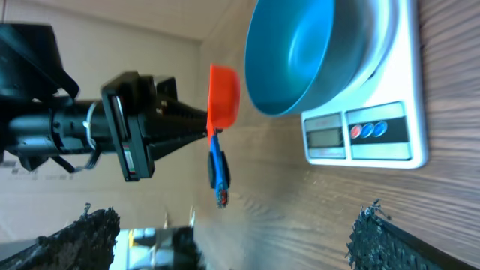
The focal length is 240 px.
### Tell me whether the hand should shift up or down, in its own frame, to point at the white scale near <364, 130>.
Shift down.

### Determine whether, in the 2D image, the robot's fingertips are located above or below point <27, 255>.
The robot's fingertips appear above point <27, 255> in the 2D image.

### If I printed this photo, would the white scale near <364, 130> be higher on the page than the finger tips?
Yes.

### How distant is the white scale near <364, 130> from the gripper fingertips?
About 214 millimetres straight-line.

